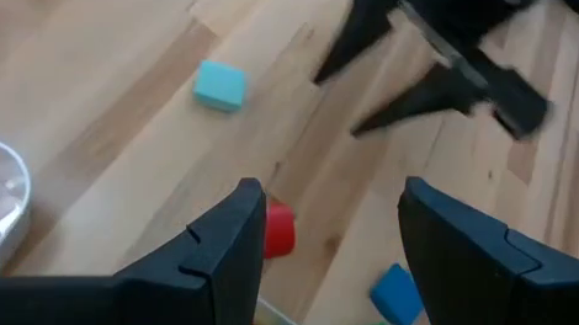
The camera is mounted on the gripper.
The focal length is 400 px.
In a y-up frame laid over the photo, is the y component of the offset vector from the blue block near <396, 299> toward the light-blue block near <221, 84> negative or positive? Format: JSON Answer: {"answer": "positive"}
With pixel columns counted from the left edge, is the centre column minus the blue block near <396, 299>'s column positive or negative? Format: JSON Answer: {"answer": "negative"}
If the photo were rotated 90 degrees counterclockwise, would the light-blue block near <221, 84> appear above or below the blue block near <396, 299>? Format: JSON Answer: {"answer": "below"}
